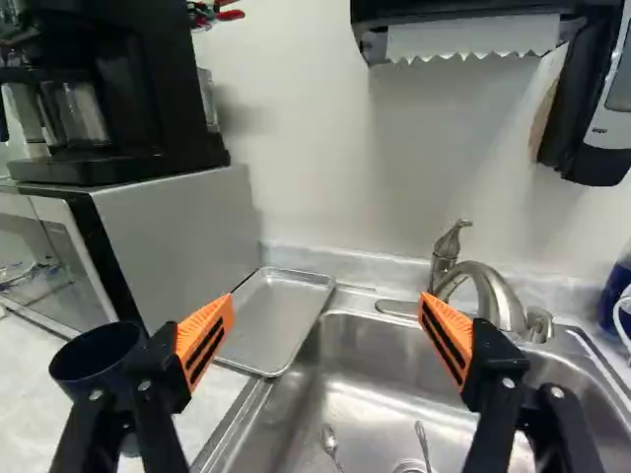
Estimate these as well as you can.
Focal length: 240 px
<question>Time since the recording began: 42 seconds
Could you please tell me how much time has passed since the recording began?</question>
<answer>42 seconds</answer>
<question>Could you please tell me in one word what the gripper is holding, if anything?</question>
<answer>Nothing</answer>
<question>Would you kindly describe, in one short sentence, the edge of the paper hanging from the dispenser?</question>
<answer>The paper has a jagged, zigzag edge.</answer>
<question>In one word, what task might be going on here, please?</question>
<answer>Cleaning</answer>
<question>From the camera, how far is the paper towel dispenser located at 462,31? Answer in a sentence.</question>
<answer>I'd say 28.1 centimetres.</answer>
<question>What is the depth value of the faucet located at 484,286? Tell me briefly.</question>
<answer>31.8 centimetres from the camera.</answer>
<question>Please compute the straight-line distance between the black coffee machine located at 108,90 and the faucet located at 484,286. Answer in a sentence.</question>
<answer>It comes to 66.4 centimetres.</answer>
